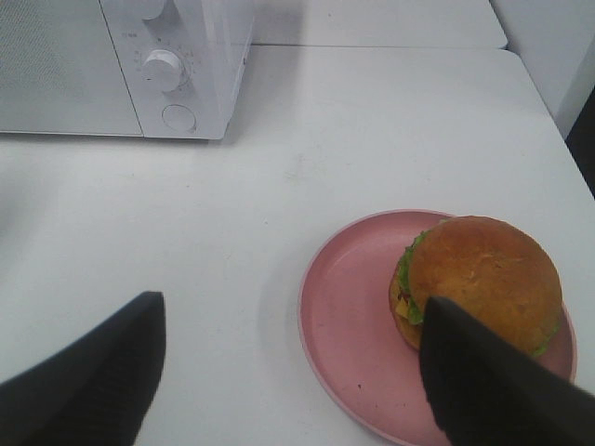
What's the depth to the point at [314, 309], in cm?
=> approximately 37.1 cm
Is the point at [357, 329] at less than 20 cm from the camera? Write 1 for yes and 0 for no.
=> 0
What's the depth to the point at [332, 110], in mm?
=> approximately 580 mm
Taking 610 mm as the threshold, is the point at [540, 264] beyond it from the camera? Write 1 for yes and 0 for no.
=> 0
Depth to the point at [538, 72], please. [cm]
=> approximately 61.2 cm
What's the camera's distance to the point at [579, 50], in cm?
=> approximately 52.3 cm
